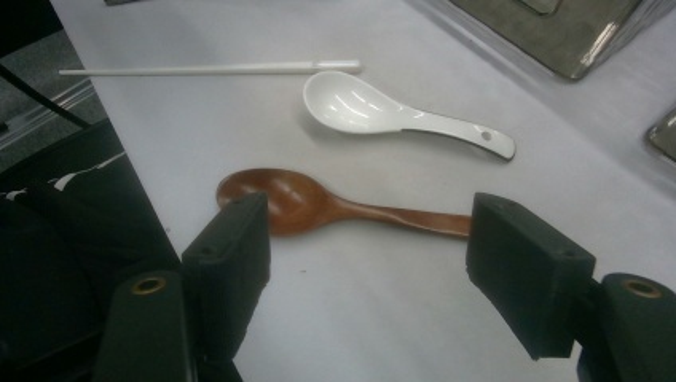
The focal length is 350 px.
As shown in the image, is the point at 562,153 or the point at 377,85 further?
the point at 377,85

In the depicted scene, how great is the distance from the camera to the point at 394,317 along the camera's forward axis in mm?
181

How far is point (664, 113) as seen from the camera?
0.213 m

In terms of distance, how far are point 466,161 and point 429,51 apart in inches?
3.67

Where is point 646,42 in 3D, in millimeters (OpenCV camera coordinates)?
(211, -102, 235)

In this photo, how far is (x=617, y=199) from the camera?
0.194m

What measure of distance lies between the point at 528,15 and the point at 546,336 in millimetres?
221

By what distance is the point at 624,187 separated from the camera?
196mm

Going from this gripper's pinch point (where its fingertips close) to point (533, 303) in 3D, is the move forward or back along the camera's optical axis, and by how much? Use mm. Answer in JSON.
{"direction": "back", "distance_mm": 39}

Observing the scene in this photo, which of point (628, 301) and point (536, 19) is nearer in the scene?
point (628, 301)

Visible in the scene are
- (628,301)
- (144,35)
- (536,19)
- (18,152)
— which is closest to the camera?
(628,301)

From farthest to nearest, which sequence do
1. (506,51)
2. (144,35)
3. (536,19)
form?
(144,35), (506,51), (536,19)

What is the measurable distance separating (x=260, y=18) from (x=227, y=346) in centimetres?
28.1

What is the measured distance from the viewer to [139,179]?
233 mm

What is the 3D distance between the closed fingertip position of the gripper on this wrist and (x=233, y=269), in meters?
0.053

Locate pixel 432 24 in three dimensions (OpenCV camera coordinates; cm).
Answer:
(7.3, -12.7, 26.3)

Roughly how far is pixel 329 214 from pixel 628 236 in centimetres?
16.2

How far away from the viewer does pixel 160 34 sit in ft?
0.954

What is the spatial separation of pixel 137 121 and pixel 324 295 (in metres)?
0.188

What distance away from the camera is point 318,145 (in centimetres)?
22.9

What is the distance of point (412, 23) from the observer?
266 mm

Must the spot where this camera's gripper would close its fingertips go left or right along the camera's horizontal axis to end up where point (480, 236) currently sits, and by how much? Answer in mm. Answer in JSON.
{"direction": "right", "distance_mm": 30}

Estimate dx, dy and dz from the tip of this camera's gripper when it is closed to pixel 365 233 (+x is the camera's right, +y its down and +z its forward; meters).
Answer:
(0.008, 0.018, 0.089)

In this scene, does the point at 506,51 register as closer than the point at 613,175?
No

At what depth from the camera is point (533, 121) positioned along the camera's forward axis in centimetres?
22.0

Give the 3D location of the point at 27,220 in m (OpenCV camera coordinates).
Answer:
(-0.227, 0.022, 0.252)

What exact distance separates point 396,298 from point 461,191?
0.243 ft
